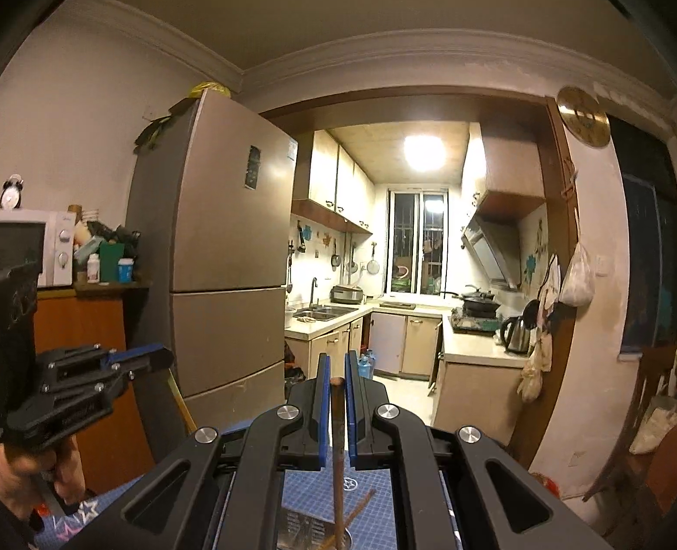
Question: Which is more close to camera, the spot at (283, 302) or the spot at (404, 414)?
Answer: The spot at (404, 414)

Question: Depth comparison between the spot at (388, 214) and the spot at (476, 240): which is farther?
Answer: The spot at (388, 214)

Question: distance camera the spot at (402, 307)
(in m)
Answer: 2.93 metres

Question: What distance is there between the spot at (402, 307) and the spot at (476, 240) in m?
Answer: 1.15 metres

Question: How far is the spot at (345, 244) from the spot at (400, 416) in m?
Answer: 3.36 metres

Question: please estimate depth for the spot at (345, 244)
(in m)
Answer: 3.40 metres

